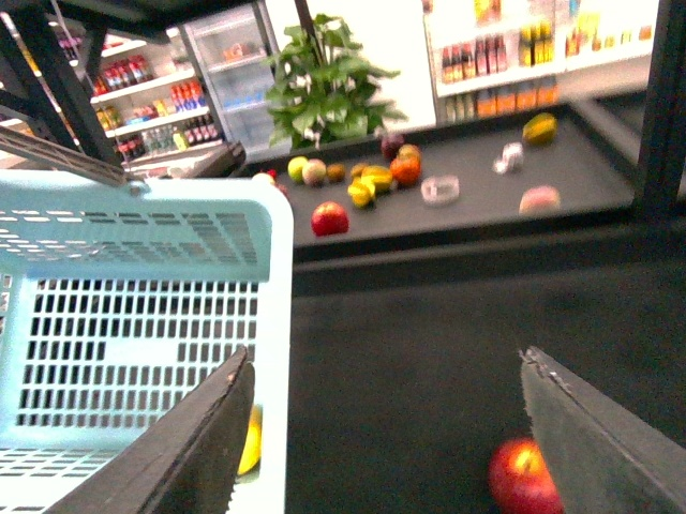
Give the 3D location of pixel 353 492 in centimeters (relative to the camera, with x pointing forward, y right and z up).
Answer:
(51.5, 1.2, -27.9)

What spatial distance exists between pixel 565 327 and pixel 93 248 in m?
0.644

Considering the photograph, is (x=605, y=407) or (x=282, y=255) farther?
(x=282, y=255)

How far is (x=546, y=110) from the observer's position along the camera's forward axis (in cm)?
139.2

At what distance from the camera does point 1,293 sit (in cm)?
50.9

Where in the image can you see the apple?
(525, 475)

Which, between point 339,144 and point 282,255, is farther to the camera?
point 339,144

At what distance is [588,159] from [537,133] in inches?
7.89

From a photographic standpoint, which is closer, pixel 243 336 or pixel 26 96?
pixel 243 336

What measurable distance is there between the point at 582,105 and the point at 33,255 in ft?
4.790

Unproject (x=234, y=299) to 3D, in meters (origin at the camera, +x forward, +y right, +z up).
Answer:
(0.517, -0.132, -0.045)

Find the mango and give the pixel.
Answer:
(249, 439)

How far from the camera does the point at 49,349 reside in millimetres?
499

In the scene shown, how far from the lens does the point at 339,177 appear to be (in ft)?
4.649

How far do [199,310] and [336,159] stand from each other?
119.9cm

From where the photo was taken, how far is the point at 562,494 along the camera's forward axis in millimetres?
85

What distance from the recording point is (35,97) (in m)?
0.776

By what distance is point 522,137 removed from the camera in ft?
4.389

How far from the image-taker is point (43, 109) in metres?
0.788
